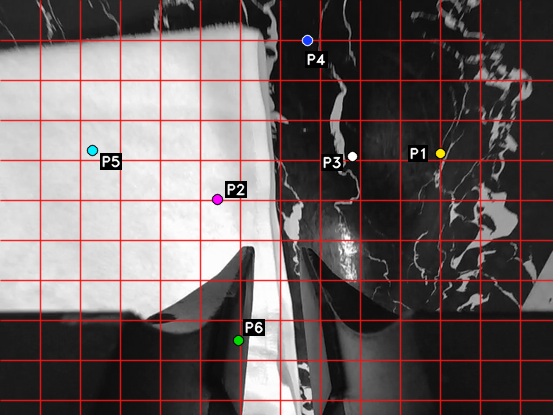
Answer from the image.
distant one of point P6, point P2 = point P2
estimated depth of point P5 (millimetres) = 225
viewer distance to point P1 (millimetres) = 199
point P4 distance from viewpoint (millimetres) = 186
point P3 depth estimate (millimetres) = 206
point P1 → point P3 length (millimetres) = 51
